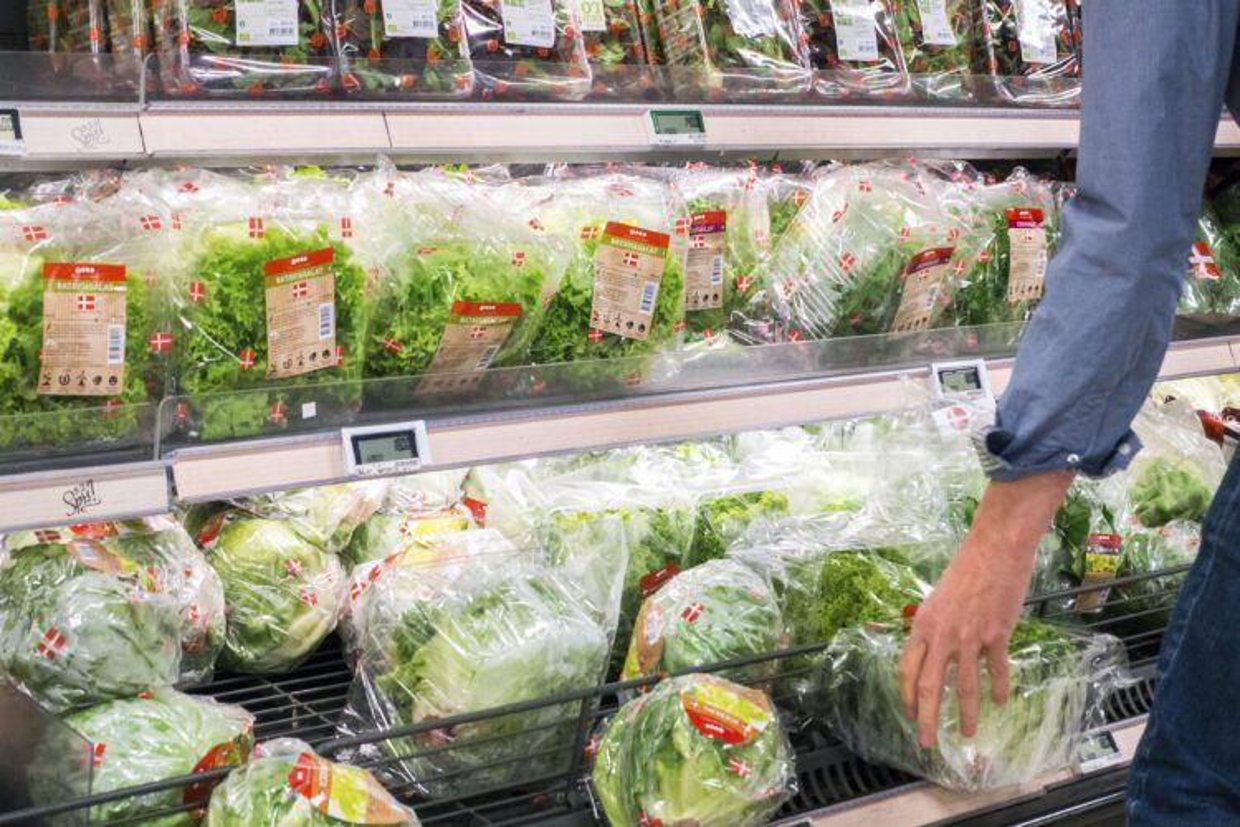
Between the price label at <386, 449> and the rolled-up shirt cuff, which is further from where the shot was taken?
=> the price label
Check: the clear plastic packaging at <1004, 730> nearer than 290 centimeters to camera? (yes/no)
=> yes
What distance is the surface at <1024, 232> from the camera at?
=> ~237 centimeters
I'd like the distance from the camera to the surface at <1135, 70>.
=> ~143 centimeters
